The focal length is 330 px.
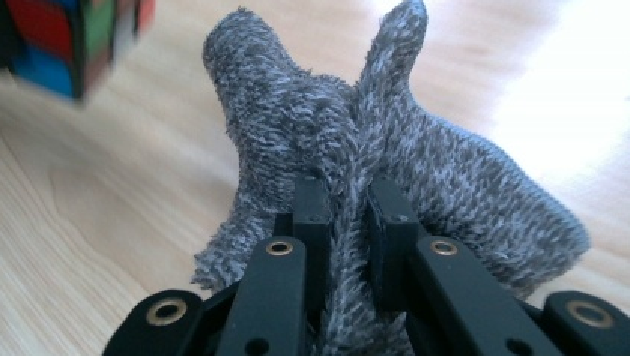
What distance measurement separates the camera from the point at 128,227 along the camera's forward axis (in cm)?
14.7

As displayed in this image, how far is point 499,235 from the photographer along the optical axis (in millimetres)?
98

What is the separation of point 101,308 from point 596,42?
324 millimetres

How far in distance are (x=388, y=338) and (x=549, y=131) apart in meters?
0.155

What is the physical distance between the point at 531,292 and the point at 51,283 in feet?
0.579

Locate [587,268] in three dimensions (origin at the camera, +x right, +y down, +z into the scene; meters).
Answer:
(0.109, 0.036, 0.130)

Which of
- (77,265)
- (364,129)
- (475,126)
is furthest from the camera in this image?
(475,126)

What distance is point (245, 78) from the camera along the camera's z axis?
4.54 inches

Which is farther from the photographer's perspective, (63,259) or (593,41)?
(593,41)

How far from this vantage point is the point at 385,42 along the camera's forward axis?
0.101 metres

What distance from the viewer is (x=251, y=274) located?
0.061 m

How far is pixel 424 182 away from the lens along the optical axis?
10.2 centimetres

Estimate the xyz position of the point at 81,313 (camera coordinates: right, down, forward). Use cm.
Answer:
(-9.0, 5.2, 12.5)

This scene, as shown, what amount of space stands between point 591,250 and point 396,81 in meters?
0.112

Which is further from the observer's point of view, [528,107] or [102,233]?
[528,107]

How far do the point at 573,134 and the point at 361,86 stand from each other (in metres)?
0.140

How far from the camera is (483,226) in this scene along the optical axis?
0.098 metres

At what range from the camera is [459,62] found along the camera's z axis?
21.2cm

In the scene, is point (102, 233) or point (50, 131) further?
point (50, 131)

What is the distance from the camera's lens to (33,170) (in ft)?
0.554

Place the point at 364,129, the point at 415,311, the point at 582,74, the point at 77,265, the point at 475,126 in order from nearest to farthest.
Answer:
the point at 415,311, the point at 364,129, the point at 77,265, the point at 475,126, the point at 582,74

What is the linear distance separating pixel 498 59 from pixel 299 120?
0.586ft

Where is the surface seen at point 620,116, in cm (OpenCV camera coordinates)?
(16.8, -3.4, 17.9)
